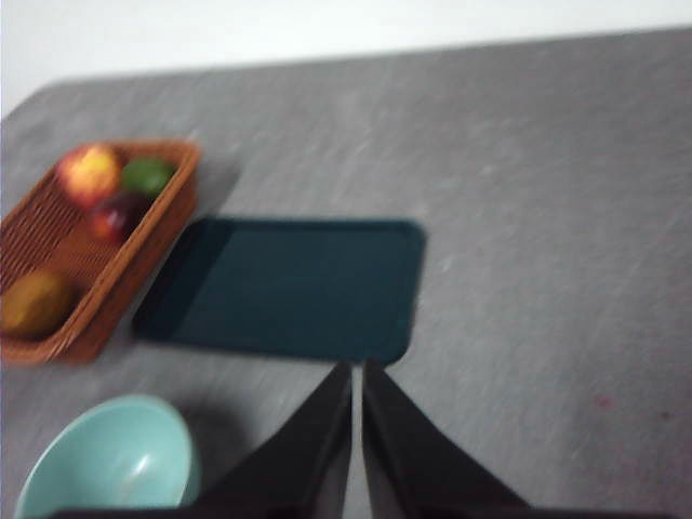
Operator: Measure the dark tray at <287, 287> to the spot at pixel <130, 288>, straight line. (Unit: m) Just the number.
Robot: 0.158
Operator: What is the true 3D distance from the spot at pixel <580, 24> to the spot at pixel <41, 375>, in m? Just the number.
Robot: 0.735
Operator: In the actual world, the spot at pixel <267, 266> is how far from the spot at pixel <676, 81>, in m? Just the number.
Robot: 0.492
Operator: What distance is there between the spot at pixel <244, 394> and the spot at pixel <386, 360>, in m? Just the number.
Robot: 0.120
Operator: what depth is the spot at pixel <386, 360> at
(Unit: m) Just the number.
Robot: 0.388
